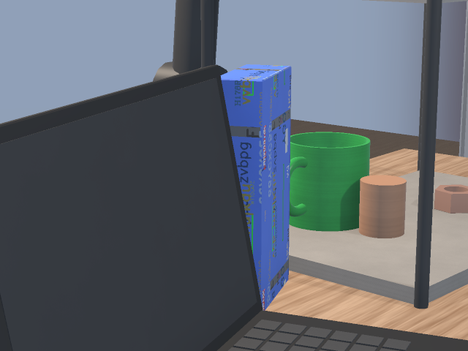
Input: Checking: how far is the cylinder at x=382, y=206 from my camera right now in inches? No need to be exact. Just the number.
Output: 37
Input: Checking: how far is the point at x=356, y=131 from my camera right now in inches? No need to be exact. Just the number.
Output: 250
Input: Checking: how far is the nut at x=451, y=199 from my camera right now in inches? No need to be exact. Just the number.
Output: 41
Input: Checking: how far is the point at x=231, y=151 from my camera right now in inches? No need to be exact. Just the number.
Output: 30
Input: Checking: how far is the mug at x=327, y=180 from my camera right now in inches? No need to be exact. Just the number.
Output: 38
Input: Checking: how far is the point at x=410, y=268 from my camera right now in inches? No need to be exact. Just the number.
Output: 34
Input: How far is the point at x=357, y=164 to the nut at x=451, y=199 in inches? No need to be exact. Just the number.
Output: 5
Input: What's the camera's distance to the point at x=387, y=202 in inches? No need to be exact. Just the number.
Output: 37
